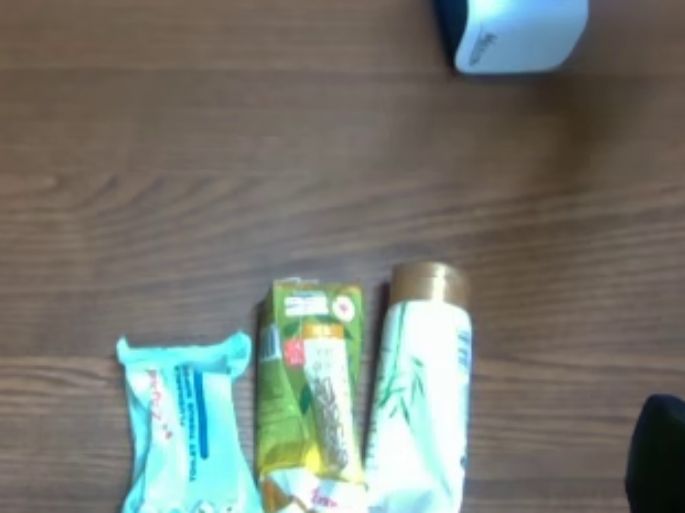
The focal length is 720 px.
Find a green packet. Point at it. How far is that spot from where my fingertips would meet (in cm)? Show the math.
Where the fingertips would meet: pixel (234, 435), depth: about 9.5 cm
Green packet: pixel (313, 313), depth: about 39.9 cm
Forward = object depth - fingertip depth = 39.9 - 9.5 = 30.4 cm
Right of the fingertips: about 4.1 cm
Down from the fingertips: about 3.9 cm
Straight-line distance = sqrt(forward^2 + right^2 + down^2) = sqrt(30.4^2 + 4.1^2 + 3.9^2) = 30.9 cm
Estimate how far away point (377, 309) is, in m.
0.451
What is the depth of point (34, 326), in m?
0.432
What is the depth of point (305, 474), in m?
0.369
